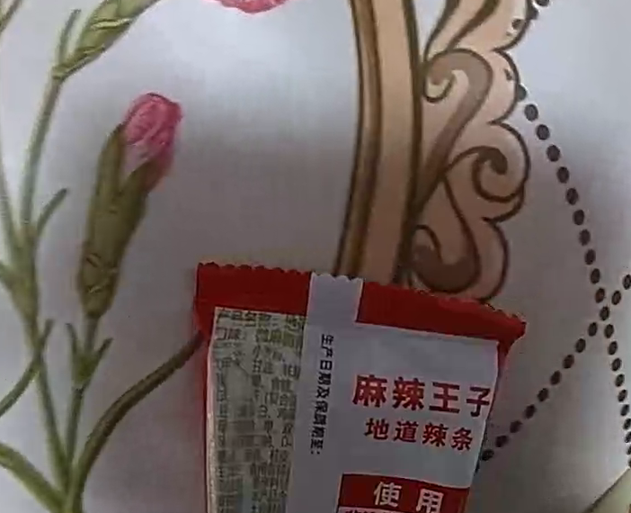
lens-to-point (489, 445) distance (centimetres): 10.8
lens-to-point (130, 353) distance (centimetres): 9.6
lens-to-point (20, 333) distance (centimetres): 9.2
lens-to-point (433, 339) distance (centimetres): 8.8
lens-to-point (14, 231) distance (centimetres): 9.3
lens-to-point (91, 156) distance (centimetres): 9.6
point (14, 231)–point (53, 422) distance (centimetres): 3.7
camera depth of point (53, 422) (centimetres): 9.2
